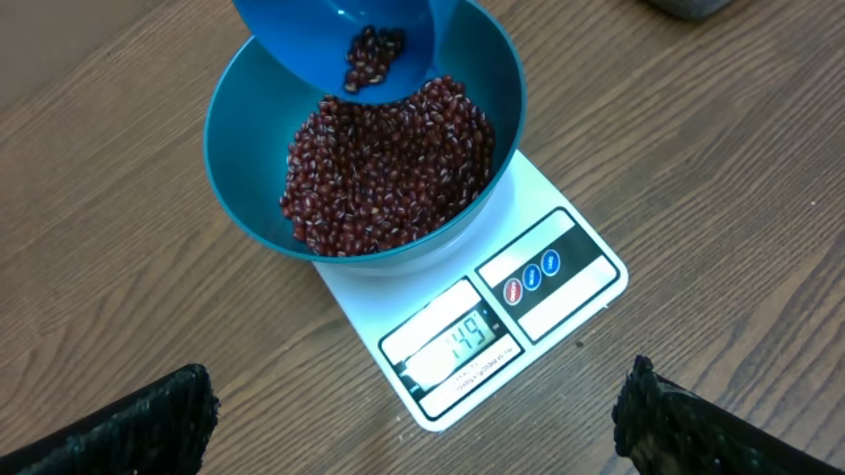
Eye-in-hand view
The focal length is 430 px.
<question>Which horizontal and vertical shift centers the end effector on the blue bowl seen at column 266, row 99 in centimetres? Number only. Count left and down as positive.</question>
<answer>9.6, -3.4</answer>
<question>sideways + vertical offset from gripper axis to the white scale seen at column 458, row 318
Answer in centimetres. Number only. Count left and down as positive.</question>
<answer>-2.1, 8.3</answer>
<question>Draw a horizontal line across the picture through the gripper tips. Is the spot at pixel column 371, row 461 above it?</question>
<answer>no</answer>
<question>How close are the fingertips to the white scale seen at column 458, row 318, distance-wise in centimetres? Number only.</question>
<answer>16.2</answer>
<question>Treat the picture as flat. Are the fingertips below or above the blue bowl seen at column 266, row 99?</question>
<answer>below</answer>
